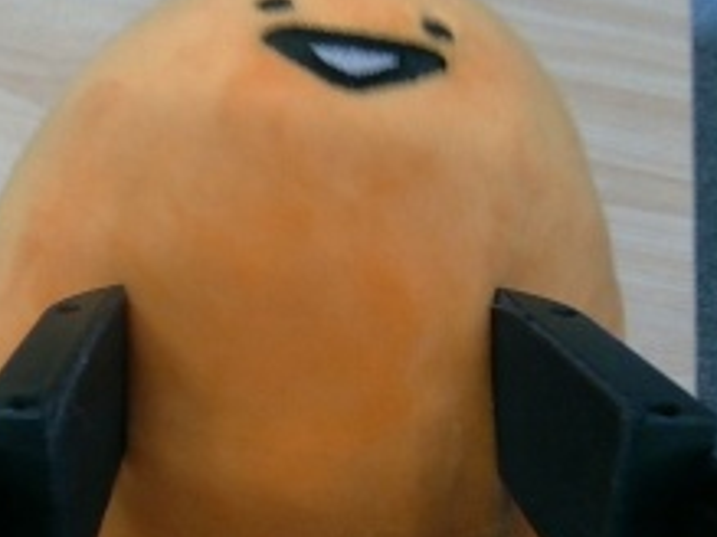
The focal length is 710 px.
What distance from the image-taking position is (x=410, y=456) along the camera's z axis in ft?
0.295

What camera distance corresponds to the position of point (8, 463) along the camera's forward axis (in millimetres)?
61

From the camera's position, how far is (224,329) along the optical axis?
89 mm

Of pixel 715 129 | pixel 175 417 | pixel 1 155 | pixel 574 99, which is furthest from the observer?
pixel 715 129

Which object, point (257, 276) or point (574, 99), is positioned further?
point (574, 99)

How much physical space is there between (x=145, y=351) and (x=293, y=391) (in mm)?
20

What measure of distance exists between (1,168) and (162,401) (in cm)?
15.6

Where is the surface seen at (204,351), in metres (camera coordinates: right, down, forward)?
(-0.020, 0.011, 0.089)

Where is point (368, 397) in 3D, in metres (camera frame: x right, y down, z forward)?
(0.001, 0.016, 0.089)

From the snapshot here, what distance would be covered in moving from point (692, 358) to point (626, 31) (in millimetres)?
123

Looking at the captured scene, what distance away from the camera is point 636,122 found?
0.843ft

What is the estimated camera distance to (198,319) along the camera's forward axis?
90 mm

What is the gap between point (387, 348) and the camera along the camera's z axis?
3.57 inches

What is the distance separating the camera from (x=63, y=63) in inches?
9.16

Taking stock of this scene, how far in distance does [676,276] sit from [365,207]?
167 millimetres

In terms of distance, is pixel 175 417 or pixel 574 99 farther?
pixel 574 99

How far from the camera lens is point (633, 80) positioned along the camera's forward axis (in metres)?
0.266
